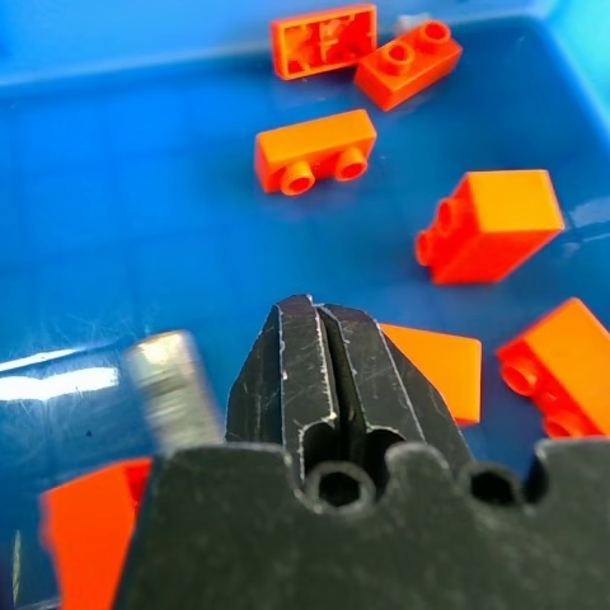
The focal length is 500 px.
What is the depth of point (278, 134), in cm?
15.4
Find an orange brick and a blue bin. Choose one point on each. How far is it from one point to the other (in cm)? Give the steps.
Orange brick: pixel (501, 216), depth: about 12.9 cm
Blue bin: pixel (74, 210), depth: about 16.3 cm
Gap in the image plane: about 12.5 cm
Depth gap = 16.3 - 12.9 = 3.4 cm
Total distance = sqrt(gap in the image plane^2 + depth gap^2) = sqrt(12.5^2 + 3.4^2) = 13.0 cm
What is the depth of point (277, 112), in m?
0.179
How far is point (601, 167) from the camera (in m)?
0.179
